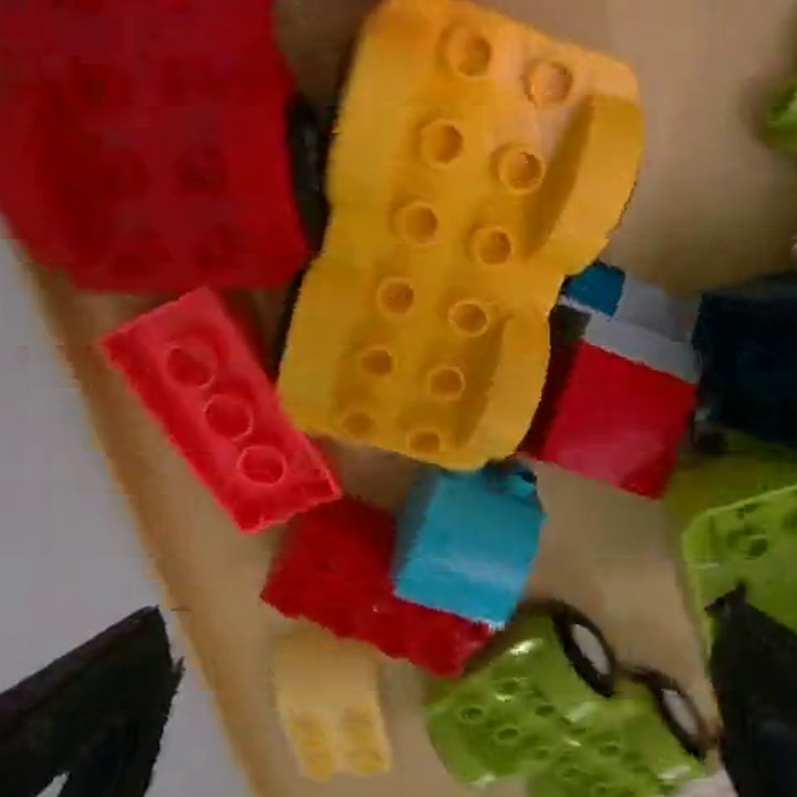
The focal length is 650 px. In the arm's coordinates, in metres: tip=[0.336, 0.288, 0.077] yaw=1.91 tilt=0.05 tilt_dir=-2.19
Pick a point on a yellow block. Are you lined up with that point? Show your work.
Yellow block: at (488, 141)
Where the gripper would land: (448, 439)
Gap right in the image ≈ 0.008 m
Gap up in the image ≈ 0.065 m
Image right, in the arm's axes = (cos(yaw), sin(yaw)) = (cos(1.91), sin(1.91)) = (-0.333, 0.943)
Image up, in the arm's axes = (-sin(yaw), cos(yaw)) = (-0.943, -0.333)
Move = gap right × image right + gap up × image up = 0.008 × (-0.333, 0.943) + 0.065 × (-0.943, -0.333) = (-0.064, -0.014) m
Goal = tip + move = (0.336, 0.288) + (-0.064, -0.014) = (0.272, 0.274) m
Length of the move = √((-0.064)² + (-0.014)²) = 0.066 m
Lined up (within 0.02 m)? 0.066 ≥ 0.02, so no
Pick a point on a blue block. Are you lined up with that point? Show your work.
Blue block: at (470, 527)
Where the gripper would land: (448, 439)
Gap right in the image ≈ 0.006 m
Gap up in the image ≈ -0.029 m
Image right, in the arm's axes = (cos(yaw), sin(yaw)) = (cos(1.91), sin(1.91)) = (-0.333, 0.943)
Image up, in the arm's axes = (-sin(yaw), cos(yaw)) = (-0.943, -0.333)
Move = gap right × image right + gap up × image up = 0.006 × (-0.333, 0.943) + (-0.029) × (-0.943, -0.333) = (0.025, 0.015) m
Goal = tip + move = (0.336, 0.288) + (0.025, 0.015) = (0.361, 0.303) m
Length of the move = √(0.025² + 0.015²) = 0.029 m
Lined up (within 0.02 m)? 0.029 ≥ 0.02, so no
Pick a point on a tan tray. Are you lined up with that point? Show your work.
Tan tray: at (718, 208)
Where the gripper would land: (448, 439)
Gap right in the image ≈ 0.066 m
Gap up in the image ≈ 0.049 m
Image right, in the arm's axes = (cos(yaw), sin(yaw)) = (cos(1.91), sin(1.91)) = (-0.333, 0.943)
Image up, in the arm's axes = (-sin(yaw), cos(yaw)) = (-0.943, -0.333)
Move = gap right × image right + gap up × image up = 0.066 × (-0.333, 0.943) + 0.049 × (-0.943, -0.333) = (-0.068, 0.046) m
Goal = tip + move = (0.336, 0.288) + (-0.068, 0.046) = (0.268, 0.334) m
Length of the move = √((-0.068)² + 0.046²) = 0.082 m
Lined up (within 0.02 m)? 0.082 ≥ 0.02, so no
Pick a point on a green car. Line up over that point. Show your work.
Green car: at (548, 714)
Where the gripper would land: (448, 439)
Gap right in the image ≈ 0.033 m
Gap up in the image ≈ -0.109 m
Image right, in the arm's axes = (cos(yaw), sin(yaw)) = (cos(1.91), sin(1.91)) = (-0.333, 0.943)
Image up, in the arm's axes = (-sin(yaw), cos(yaw)) = (-0.943, -0.333)
Move = gap right × image right + gap up × image up = 0.033 × (-0.333, 0.943) + (-0.109) × (-0.943, -0.333) = (0.092, 0.067) m
Goal = tip + move = (0.336, 0.288) + (0.092, 0.067) = (0.428, 0.355) m
Length of the move = √(0.092² + 0.067²) = 0.114 m
Lined up already (within 0.02 m)? 0.114 ≥ 0.02, so no
